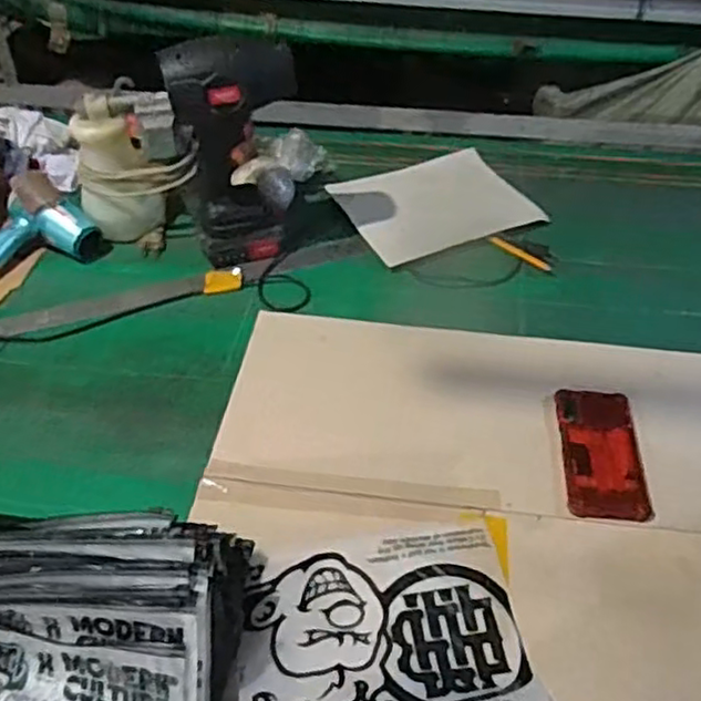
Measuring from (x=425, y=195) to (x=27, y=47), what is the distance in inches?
58.47

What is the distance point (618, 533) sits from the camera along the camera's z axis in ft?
2.375

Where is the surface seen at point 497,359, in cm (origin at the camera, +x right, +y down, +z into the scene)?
(17.3, 1.0, 87.9)

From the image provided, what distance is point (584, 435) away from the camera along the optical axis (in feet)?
2.615

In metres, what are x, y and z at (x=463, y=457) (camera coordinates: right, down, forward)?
(0.120, 0.114, 0.795)

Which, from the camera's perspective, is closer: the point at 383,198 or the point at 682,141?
the point at 383,198

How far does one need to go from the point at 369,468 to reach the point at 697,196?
0.753m

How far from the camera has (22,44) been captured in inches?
80.71

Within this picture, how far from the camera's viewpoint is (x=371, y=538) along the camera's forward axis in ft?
2.373

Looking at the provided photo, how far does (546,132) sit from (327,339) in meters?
0.638

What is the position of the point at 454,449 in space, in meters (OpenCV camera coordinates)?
(0.112, 0.106, 0.806)

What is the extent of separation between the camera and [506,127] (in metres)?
1.307

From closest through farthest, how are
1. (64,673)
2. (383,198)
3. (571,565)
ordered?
(64,673)
(571,565)
(383,198)

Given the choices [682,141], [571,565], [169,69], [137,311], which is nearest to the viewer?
[571,565]

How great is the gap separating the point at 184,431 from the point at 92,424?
104 millimetres

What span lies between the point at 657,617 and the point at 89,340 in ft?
2.335

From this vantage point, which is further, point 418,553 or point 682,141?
point 682,141

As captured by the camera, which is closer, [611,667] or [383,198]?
[611,667]

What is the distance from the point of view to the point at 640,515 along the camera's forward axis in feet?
2.411

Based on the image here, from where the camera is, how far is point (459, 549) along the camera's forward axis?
70.7 cm

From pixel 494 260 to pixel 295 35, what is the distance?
108.1 centimetres

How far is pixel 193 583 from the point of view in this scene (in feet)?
1.858

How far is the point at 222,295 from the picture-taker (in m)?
0.991
